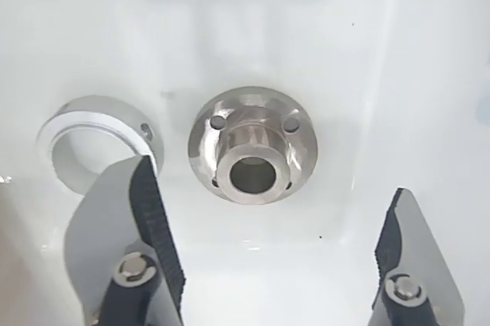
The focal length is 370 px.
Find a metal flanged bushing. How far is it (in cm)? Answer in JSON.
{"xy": [254, 145], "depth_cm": 14.3}
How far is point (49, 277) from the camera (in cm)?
20.3
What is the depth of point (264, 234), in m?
0.203
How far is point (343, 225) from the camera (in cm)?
20.2
